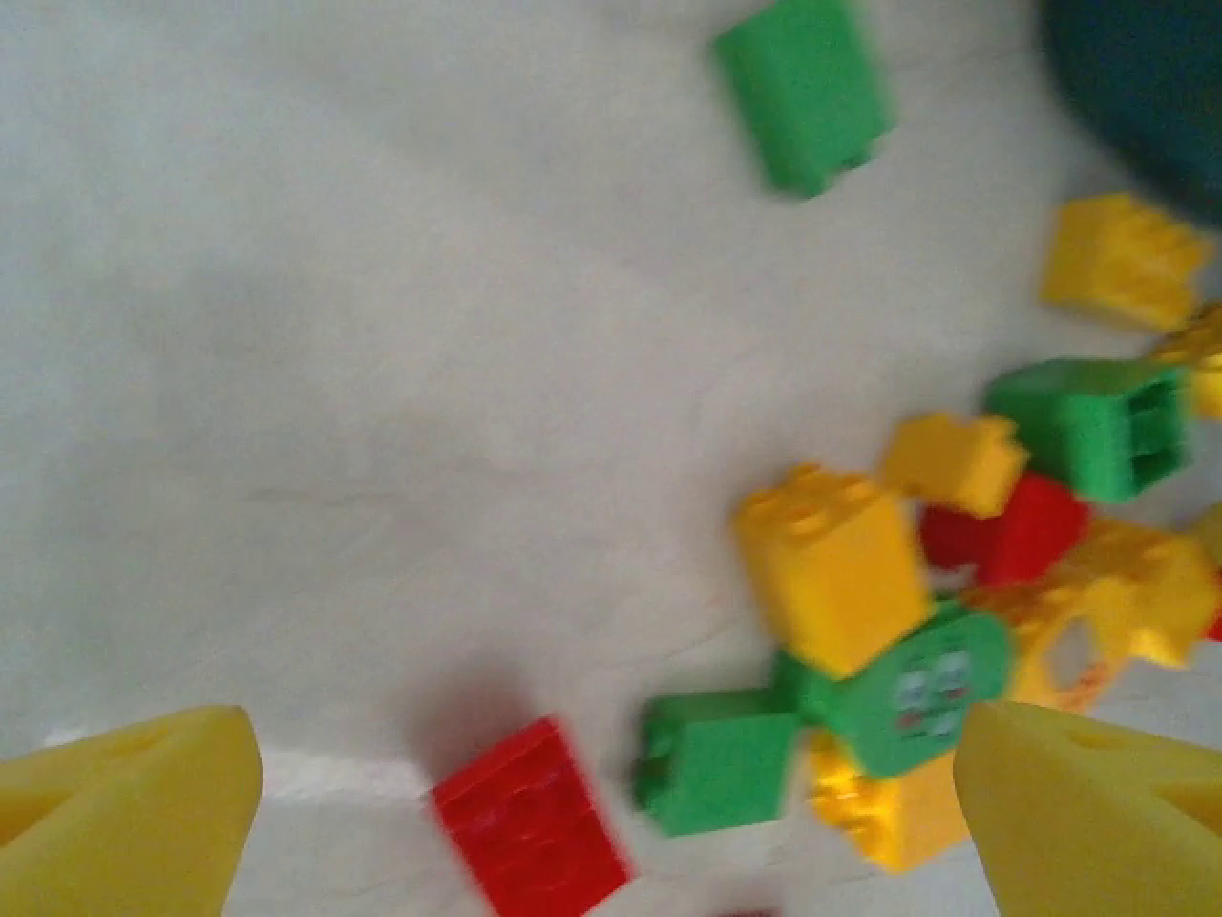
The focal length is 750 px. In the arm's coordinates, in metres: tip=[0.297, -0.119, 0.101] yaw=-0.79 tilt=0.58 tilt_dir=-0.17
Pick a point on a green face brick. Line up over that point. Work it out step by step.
Green face brick: at (715, 749)
Where the gripper would land: (427, 577)
Gap right in the picture ≈ 0.068 m
Gap up in the picture ≈ -0.052 m
Picture right, in the arm's axes = (cos(yaw), sin(yaw)) = (cos(-0.79), sin(-0.79)) = (0.704, -0.710)
Picture up, in the arm's axes = (-sin(yaw), cos(yaw)) = (0.710, 0.704)
Move = gap right · picture right + gap up · picture up = 0.068 · (0.704, -0.710) + (-0.052) · (0.710, 0.704) = (0.011, -0.085) m
New position = tip + move = (0.297, -0.119) + (0.011, -0.085) = (0.308, -0.204) m
Length of the move = √(0.011² + (-0.085)²) = 0.086 m
Lined up to begin with (within 0.02 m)? 0.086 ≥ 0.02, so no
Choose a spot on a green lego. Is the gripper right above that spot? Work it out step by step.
Green lego: at (795, 62)
Where the gripper would land: (427, 577)
Gap right in the picture ≈ 0.083 m
Gap up in the picture ≈ 0.114 m
Picture right, in the arm's axes = (cos(yaw), sin(yaw)) = (cos(-0.79), sin(-0.79)) = (0.704, -0.710)
Picture up, in the arm's axes = (-sin(yaw), cos(yaw)) = (0.710, 0.704)
Move = gap right · picture right + gap up · picture up = 0.083 · (0.704, -0.710) + 0.114 · (0.710, 0.704) = (0.139, 0.021) m
New position = tip + move = (0.297, -0.119) + (0.139, 0.021) = (0.436, -0.098) m
Length of the move = √(0.139² + 0.021²) = 0.141 m
Lined up (within 0.02 m)? 0.141 ≥ 0.02, so no
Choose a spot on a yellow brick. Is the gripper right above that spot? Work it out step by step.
Yellow brick: at (825, 539)
Where the gripper would land: (427, 577)
Gap right in the picture ≈ 0.085 m
Gap up in the picture ≈ 0.005 m
Picture right, in the arm's axes = (cos(yaw), sin(yaw)) = (cos(-0.79), sin(-0.79)) = (0.704, -0.710)
Picture up, in the arm's axes = (-sin(yaw), cos(yaw)) = (0.710, 0.704)
Move = gap right · picture right + gap up · picture up = 0.085 · (0.704, -0.710) + 0.005 · (0.710, 0.704) = (0.063, -0.057) m
New position = tip + move = (0.297, -0.119) + (0.063, -0.057) = (0.360, -0.176) m
Length of the move = √(0.063² + (-0.057)²) = 0.085 m
Lined up (within 0.02 m)? 0.085 ≥ 0.02, so no
